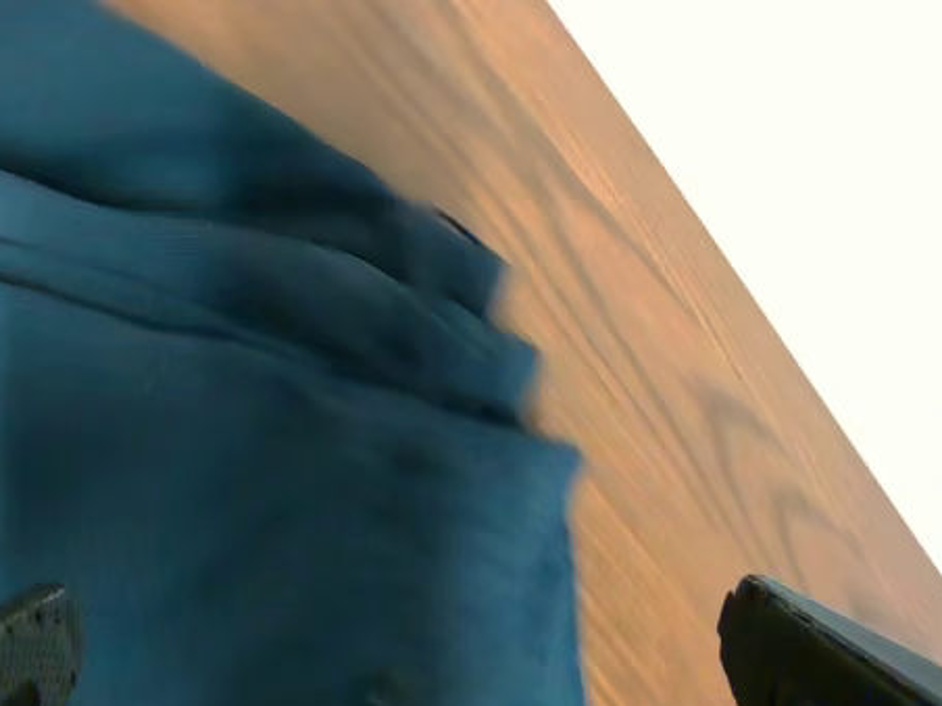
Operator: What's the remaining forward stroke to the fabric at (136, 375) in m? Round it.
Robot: 0.15 m
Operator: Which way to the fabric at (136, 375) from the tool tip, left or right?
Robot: left
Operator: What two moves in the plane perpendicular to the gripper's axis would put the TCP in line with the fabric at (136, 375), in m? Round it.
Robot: left by 0.10 m / down by 0.04 m
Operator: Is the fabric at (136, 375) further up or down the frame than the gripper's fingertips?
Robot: up
